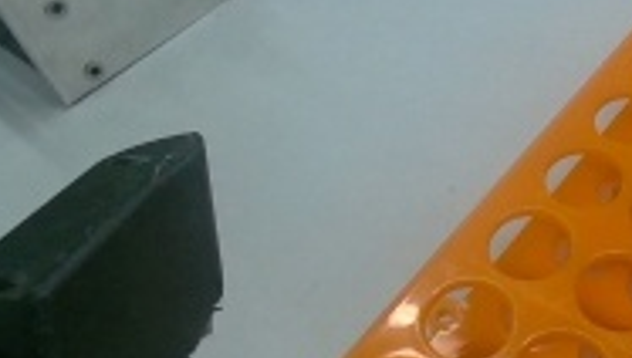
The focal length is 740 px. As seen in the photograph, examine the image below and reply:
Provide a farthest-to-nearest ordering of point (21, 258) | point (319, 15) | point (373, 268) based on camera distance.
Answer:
point (319, 15) > point (373, 268) > point (21, 258)

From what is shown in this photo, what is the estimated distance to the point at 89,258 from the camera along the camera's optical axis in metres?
0.075

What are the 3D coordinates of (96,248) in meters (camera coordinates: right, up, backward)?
(-0.020, -0.007, -0.076)

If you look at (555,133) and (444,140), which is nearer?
(555,133)

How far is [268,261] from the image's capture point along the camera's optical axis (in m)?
0.238

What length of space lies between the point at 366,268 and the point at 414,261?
0.048 feet

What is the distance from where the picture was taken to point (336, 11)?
1.052 feet

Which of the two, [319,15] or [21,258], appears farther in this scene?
[319,15]

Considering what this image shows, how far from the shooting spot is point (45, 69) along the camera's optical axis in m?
0.310

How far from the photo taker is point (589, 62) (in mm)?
257

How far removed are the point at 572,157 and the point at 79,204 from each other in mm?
122

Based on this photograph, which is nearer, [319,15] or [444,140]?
[444,140]

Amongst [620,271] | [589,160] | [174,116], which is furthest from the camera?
[174,116]

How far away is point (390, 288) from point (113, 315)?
0.480 ft

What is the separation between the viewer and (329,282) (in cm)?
22.6

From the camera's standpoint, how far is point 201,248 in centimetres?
9.4

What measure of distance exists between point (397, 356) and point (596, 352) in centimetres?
3.9

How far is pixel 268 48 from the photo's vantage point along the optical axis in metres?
0.316

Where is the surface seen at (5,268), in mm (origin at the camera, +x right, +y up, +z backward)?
(-27, -8, -74)

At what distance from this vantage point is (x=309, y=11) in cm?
32.6

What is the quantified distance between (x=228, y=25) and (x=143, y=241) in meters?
0.263

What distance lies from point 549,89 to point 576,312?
13.2cm

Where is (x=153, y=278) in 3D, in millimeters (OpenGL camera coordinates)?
(-17, -11, -85)
